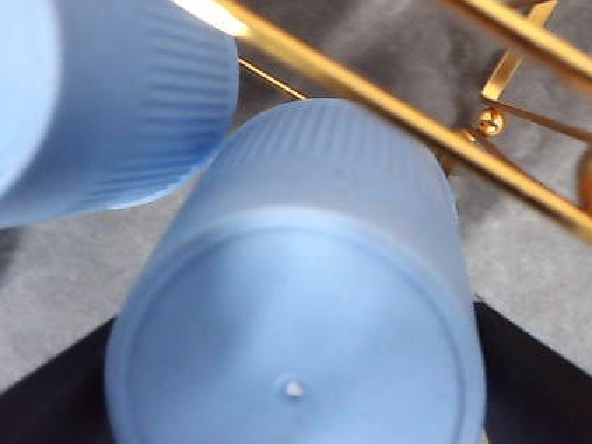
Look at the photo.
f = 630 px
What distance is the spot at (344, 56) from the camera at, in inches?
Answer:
The camera is 8.6 inches from the spot at (344, 56).
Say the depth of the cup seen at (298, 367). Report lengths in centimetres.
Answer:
Roughly 9.3 centimetres from the viewpoint.
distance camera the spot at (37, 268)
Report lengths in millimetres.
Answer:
The spot at (37, 268) sits about 254 millimetres away.
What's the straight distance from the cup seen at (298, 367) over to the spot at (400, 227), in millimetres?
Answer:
Just about 25 millimetres.
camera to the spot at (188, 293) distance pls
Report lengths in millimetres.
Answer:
The camera is 91 millimetres from the spot at (188, 293).
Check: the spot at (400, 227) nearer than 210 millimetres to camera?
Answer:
Yes
